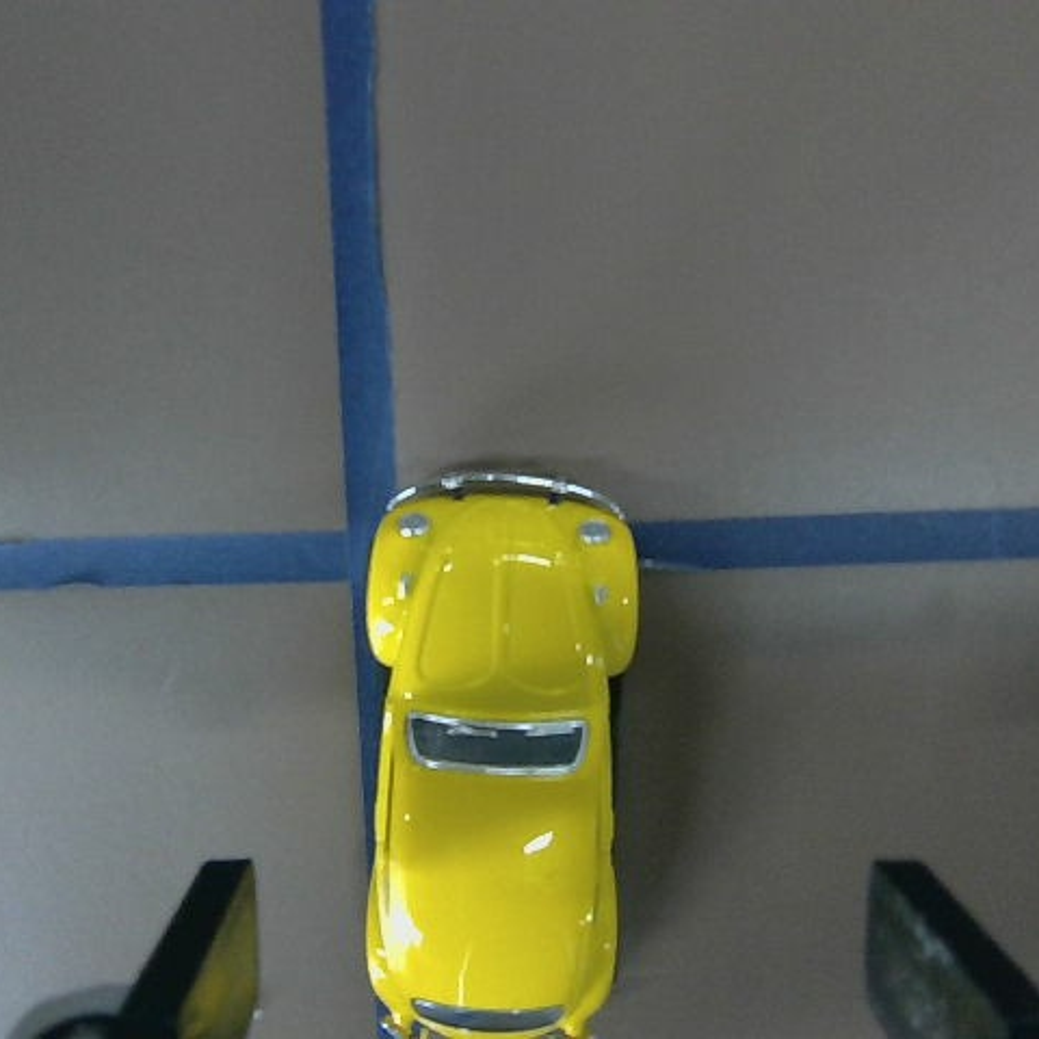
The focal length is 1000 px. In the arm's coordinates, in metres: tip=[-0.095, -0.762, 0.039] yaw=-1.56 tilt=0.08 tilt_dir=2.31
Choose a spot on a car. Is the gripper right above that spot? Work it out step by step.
Car: at (492, 825)
Spot straight below the gripper: (555, 882)
Error right in the picture ≈ -0.010 m
Error up in the picture ≈ 0.011 m
Picture right, in the arm's axes = (cos(yaw), sin(yaw)) = (cos(-1.56), sin(-1.56)) = (0.011, -1.000)
Picture up, in the arm's axes = (-sin(yaw), cos(yaw)) = (1.000, 0.011)
Move = error right × picture right + error up × picture up = -0.010 × (0.011, -1.000) + 0.011 × (1.000, 0.011) = (0.011, 0.010) m
Goal = tip + move = (-0.095, -0.762) + (0.011, 0.010) = (-0.084, -0.752) m
Distance to move = √(0.011² + 0.010²) = 0.015 m
Lined up (within 0.02 m)? 0.015 < 0.02, so yes
